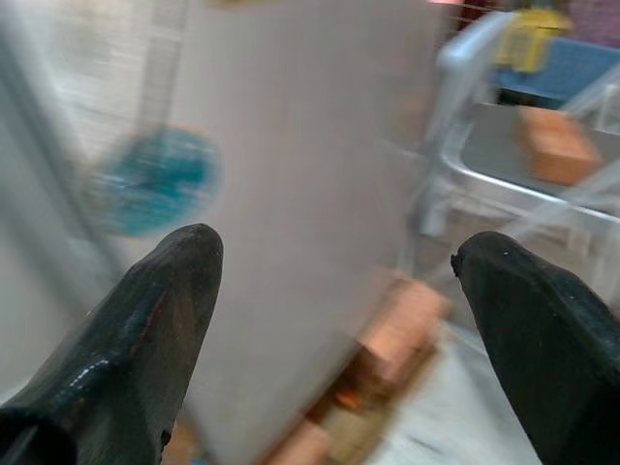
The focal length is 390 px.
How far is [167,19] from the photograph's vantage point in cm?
20.7

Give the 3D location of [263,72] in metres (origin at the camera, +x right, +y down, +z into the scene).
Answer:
(-0.032, -0.109, 0.275)

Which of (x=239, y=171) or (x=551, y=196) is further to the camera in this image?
(x=551, y=196)

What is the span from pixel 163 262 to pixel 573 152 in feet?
2.966

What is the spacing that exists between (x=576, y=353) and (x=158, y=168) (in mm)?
234

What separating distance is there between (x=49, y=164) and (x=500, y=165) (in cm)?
83.0

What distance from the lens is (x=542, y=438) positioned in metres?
0.071

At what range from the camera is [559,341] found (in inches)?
2.57

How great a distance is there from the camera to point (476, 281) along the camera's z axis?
94 mm

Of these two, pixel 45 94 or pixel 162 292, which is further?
pixel 45 94

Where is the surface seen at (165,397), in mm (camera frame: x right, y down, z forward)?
(-26, 30, 70)

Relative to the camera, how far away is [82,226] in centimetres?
25.0

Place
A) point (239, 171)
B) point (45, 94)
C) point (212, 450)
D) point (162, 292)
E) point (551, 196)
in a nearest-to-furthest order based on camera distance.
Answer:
point (162, 292), point (45, 94), point (239, 171), point (212, 450), point (551, 196)

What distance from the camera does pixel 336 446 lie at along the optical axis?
78.8 cm

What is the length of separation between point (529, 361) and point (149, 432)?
6.9cm

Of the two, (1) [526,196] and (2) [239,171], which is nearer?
(2) [239,171]

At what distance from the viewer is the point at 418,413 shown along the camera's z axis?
2.775ft

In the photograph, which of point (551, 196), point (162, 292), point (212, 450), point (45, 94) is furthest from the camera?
point (551, 196)

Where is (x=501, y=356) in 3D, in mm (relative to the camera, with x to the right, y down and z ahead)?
(41, 28, 84)

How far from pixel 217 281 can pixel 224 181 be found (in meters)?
0.199

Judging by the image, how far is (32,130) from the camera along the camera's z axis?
20.3cm

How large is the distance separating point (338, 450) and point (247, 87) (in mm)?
749

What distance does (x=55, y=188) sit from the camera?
23.9 cm
